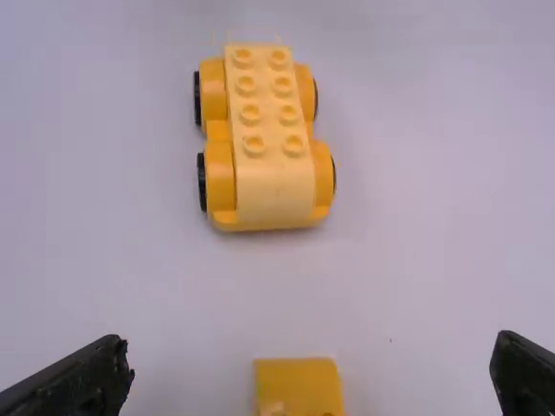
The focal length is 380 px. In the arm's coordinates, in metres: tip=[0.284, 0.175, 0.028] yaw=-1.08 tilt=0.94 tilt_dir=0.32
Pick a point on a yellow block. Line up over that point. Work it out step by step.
Yellow block: at (299, 394)
Where the gripper would land: (280, 370)
Offset right in the picture ≈ 0.006 m
Offset up in the picture ≈ -0.008 m
Picture right, in the arm's axes = (cos(yaw), sin(yaw)) = (cos(-1.08), sin(-1.08)) = (0.471, -0.882)
Picture up, in the arm's axes = (-sin(yaw), cos(yaw)) = (0.882, 0.471)
Move = offset right × picture right + offset up × picture up = 0.006 × (0.471, -0.882) + (-0.008) × (0.882, 0.471) = (-0.004, -0.009) m
Goal = tip + move = (0.284, 0.175) + (-0.004, -0.009) = (0.280, 0.166) m
Length of the move = √((-0.004)² + (-0.009)²) = 0.010 m
Lined up before the move (within 0.02 m)? 0.010 < 0.02, so yes
